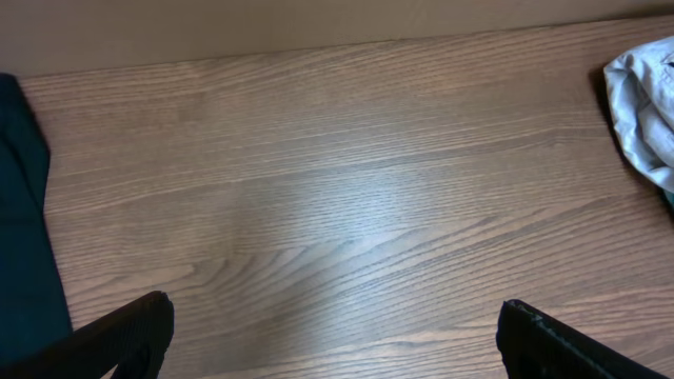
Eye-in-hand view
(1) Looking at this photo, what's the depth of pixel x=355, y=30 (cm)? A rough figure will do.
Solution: 42 cm
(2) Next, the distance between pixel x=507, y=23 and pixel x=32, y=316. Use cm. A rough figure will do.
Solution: 67 cm
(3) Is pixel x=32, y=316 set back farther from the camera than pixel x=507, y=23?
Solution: No
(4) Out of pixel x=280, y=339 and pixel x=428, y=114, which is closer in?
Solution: Pixel x=280, y=339
